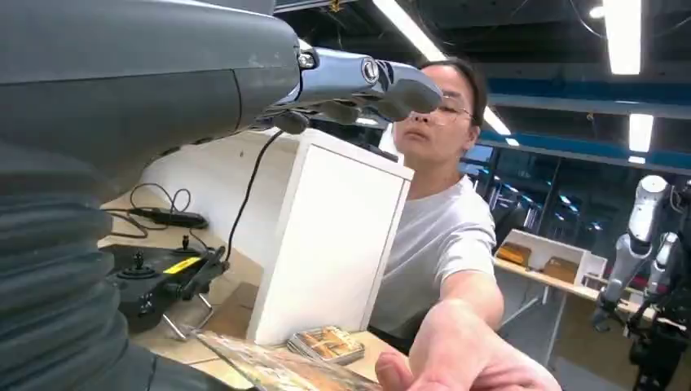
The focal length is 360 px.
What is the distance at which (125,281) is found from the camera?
341 millimetres

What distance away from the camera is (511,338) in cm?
251.6

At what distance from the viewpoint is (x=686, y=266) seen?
1.425 m

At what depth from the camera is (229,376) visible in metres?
0.345

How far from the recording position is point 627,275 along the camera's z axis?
60.35 inches

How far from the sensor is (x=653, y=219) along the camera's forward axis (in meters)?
1.516
